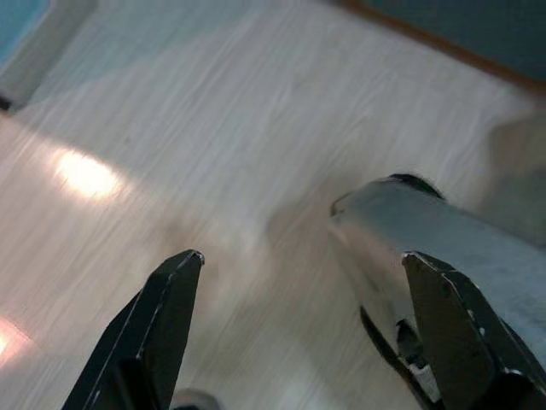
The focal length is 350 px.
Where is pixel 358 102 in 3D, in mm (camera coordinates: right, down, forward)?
(137, -168, 568)

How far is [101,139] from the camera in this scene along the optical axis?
1.863ft

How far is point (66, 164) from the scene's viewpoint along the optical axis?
0.56m

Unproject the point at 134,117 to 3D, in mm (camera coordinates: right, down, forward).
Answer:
(-235, -147, 577)

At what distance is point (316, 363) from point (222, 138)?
0.36 meters

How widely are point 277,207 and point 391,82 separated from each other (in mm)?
286

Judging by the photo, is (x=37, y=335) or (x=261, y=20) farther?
(x=261, y=20)

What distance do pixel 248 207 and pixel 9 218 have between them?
0.37 m

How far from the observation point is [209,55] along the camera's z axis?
604mm

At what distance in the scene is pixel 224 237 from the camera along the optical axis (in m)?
0.52

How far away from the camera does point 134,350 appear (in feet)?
0.22

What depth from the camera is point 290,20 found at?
614mm

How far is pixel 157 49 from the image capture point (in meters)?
0.61

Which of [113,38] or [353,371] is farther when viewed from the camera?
[113,38]

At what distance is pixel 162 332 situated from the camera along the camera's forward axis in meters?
0.08

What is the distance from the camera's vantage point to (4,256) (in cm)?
51.9

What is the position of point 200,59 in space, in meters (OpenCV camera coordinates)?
(-0.131, -0.255, 0.603)

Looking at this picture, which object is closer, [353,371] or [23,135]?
[353,371]

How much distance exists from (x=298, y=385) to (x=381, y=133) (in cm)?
38.9

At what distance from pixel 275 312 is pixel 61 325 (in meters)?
0.30

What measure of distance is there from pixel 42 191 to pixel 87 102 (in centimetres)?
16.5
